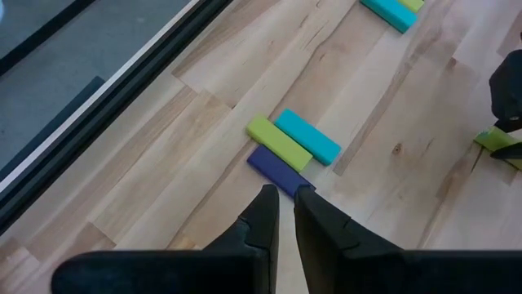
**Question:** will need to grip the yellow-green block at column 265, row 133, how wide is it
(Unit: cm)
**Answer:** 2.2 centimetres.

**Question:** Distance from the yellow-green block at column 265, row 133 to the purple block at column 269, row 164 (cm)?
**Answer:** 3.4 centimetres.

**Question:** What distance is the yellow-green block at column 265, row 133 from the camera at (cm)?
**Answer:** 28.7 centimetres.

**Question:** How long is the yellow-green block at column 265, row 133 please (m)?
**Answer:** 0.074 metres.

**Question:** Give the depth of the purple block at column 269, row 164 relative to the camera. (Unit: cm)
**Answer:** 27.9 centimetres.

